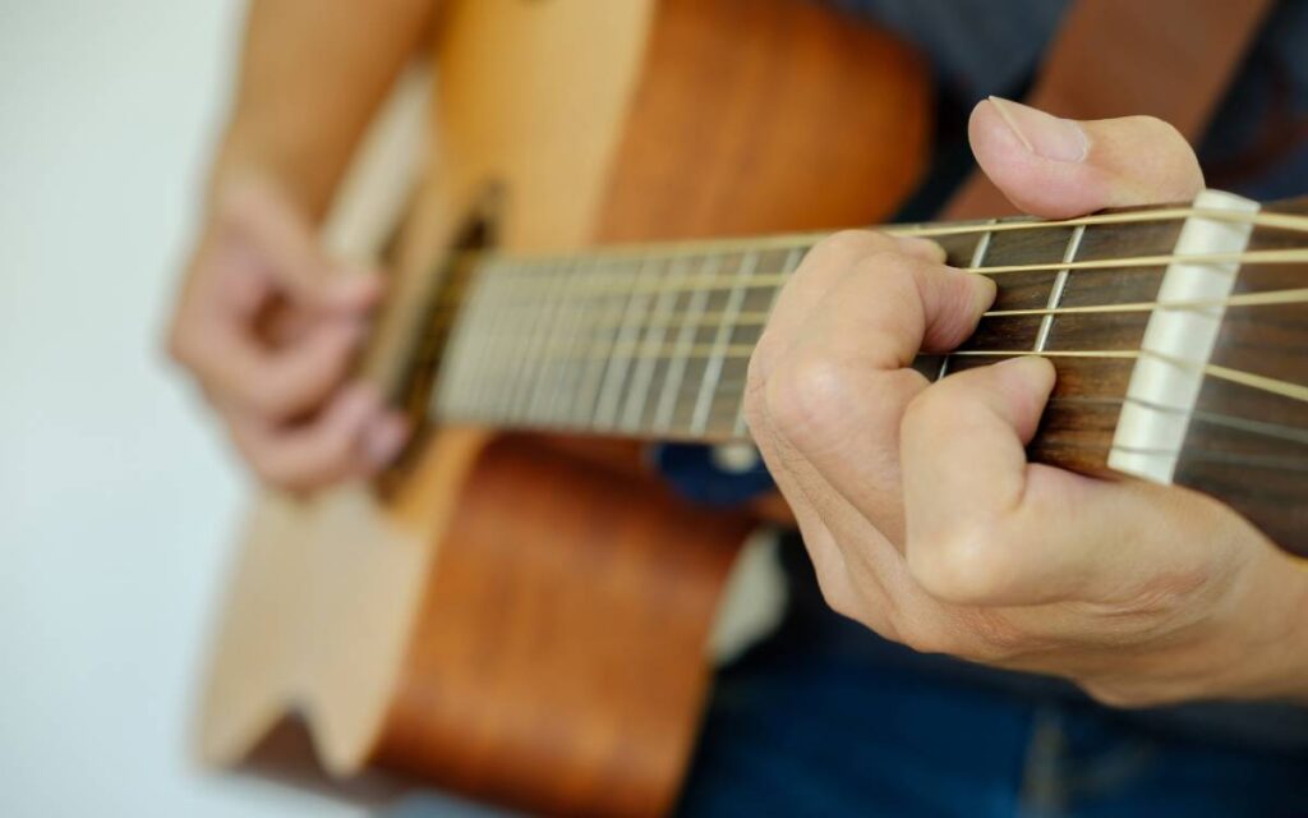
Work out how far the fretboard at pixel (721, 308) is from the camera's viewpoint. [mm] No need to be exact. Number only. 637
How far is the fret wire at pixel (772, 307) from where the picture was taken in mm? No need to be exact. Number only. 600
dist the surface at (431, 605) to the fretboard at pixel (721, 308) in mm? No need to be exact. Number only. 257
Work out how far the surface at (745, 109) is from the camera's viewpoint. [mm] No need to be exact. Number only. 814
